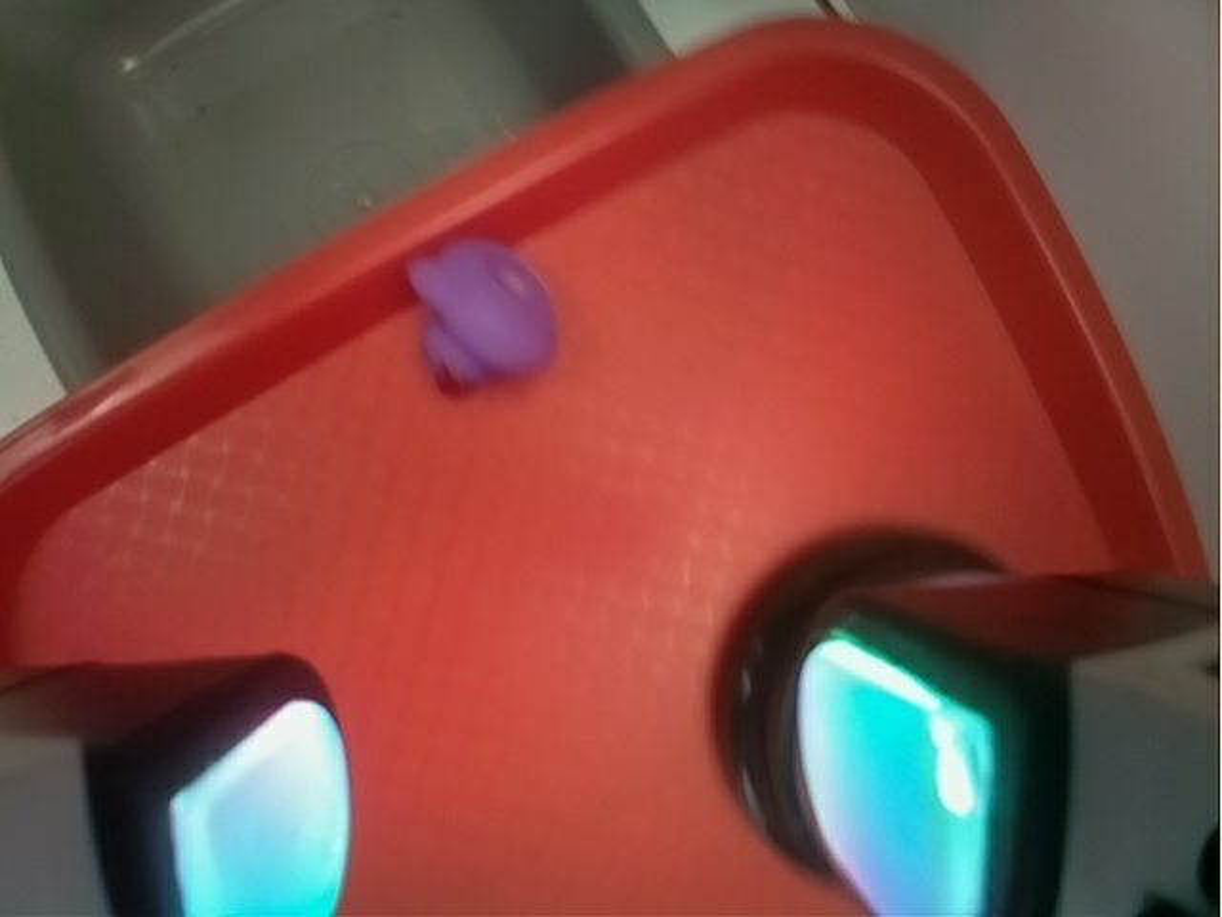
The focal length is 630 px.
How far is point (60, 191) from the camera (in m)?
0.167
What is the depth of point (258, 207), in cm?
20.9
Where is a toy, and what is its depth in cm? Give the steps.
Position in the image: (485, 316)
Edge pixels: (468, 240), (501, 379)
Size in pixels = √((501 − 468)² + (379 − 240)²) = 143 px
Physical size ≈ 3.1 cm
Depth = focal length × physical size / size in pixels = 630 × 3.1 / 143 = 13.7 cm
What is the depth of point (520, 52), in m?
0.199
